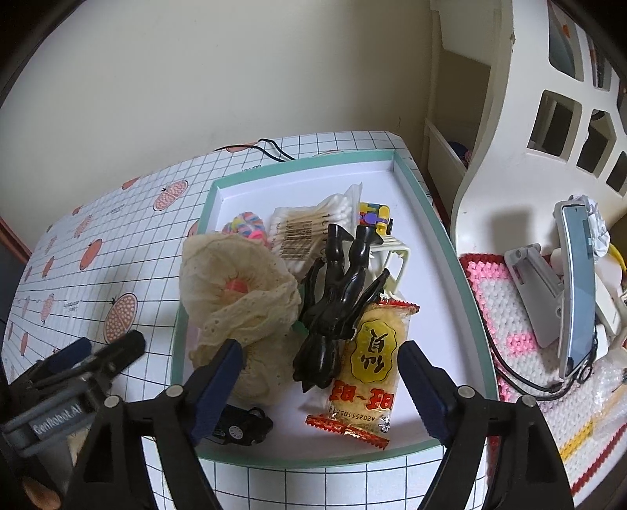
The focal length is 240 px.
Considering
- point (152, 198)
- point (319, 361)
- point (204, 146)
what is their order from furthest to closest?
point (204, 146)
point (152, 198)
point (319, 361)

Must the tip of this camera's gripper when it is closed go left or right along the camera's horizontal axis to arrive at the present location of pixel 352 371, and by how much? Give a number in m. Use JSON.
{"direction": "right", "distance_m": 0.021}

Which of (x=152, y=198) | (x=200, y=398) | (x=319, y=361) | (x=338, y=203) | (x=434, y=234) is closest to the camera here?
(x=200, y=398)

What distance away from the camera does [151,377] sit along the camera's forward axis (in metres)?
0.18

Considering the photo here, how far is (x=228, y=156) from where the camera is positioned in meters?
0.36

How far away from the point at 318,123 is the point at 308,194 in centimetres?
24.4

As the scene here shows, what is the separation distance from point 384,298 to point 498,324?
12.5 cm

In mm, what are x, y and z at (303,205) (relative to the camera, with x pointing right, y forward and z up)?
(-16, 258, 78)

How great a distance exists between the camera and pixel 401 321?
155 millimetres

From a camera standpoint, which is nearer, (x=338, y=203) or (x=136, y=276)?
(x=338, y=203)

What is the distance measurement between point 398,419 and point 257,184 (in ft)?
0.94

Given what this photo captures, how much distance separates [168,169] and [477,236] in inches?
20.66

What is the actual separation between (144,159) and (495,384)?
28.09 inches

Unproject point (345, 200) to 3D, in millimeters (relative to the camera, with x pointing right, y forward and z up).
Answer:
(21, 178, 58)

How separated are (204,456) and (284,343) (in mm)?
105

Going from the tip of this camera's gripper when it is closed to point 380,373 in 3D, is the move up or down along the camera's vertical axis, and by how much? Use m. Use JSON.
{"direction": "down", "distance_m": 0.024}

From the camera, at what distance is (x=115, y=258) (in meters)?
0.27

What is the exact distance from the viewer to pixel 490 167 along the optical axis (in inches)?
6.05

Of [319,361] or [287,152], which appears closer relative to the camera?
[319,361]

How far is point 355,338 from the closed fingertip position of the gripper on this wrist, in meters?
0.03

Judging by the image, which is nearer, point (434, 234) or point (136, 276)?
point (434, 234)

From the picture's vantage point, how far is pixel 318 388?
0.530 feet

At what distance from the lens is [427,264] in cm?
20.3

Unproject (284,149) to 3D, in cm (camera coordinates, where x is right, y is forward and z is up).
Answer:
(-5.3, 34.2, 20.1)

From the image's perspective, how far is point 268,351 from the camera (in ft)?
0.48

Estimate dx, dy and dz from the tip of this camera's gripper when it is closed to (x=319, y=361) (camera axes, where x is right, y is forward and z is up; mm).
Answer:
(0, 5, -13)

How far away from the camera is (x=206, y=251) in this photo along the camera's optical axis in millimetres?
138
